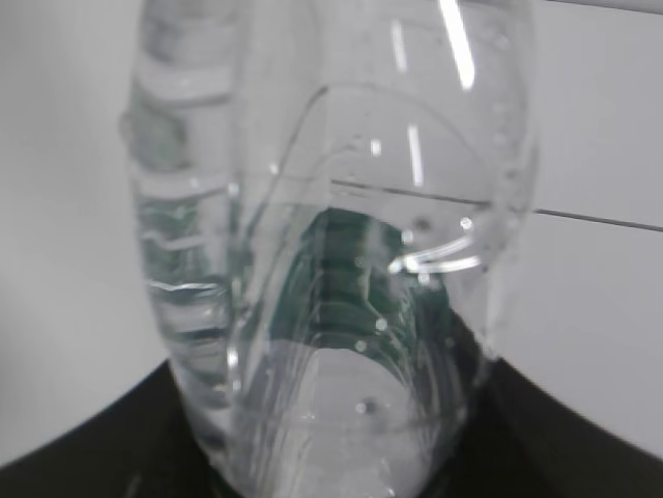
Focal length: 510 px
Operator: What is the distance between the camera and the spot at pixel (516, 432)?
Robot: Roughly 7.0 cm.
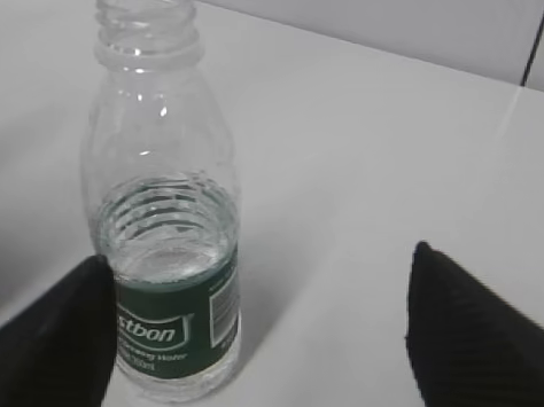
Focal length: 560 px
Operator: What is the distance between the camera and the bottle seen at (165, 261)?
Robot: Roughly 19.5 cm.
